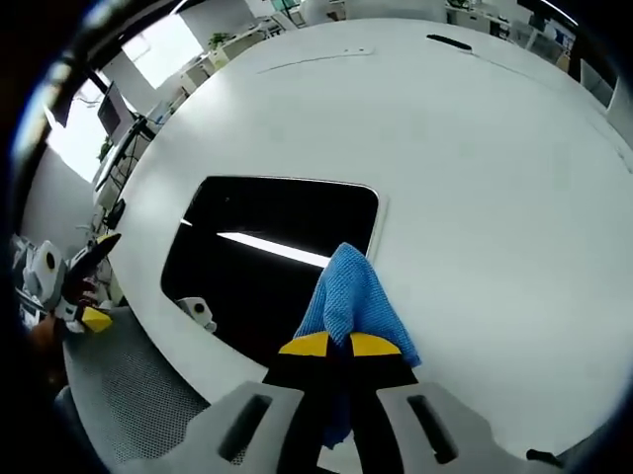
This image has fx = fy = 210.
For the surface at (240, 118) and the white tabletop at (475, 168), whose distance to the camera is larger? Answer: the surface at (240, 118)
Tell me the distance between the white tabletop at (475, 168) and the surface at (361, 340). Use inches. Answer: 6.6 inches
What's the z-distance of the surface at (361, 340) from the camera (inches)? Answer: 3.6 inches
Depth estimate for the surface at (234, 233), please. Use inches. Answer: 7.0 inches
